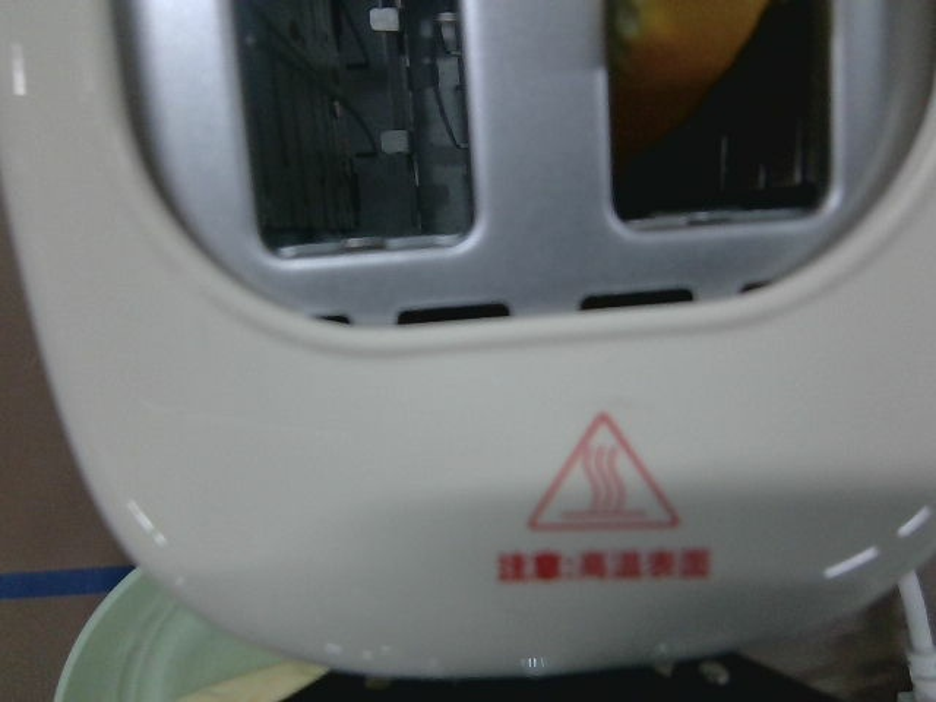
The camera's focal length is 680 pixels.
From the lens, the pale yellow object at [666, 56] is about 0.08 metres away.
